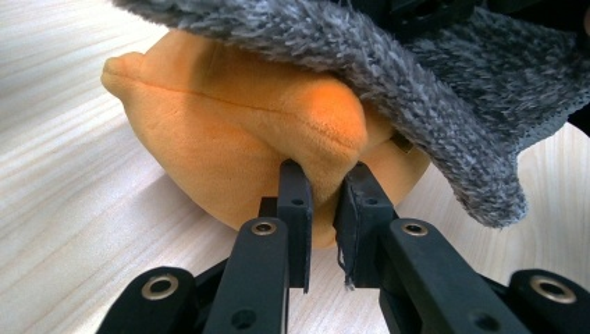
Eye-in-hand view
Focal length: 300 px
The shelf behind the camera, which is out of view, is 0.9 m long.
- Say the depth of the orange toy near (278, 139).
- 9.1 cm
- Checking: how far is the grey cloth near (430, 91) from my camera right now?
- 9.1 cm
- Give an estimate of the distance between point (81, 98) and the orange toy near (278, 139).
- 15.8 cm
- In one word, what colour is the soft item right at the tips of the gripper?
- Orange
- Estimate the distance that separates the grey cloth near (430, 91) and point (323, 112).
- 3.7 cm
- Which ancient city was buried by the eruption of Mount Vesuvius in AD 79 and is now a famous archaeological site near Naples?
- Pompeii
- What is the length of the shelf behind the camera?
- 0.9 m
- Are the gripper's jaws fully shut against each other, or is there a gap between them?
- There is a gap between them
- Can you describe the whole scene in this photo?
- A black two-fingered gripper reaches in from the bottom of the view, with its tips at a plush orange object. A fuzzy grey cloth-like item hangs across the top right, partly covering the orange object. Beneath them is a pale surface with a wood-grain look.
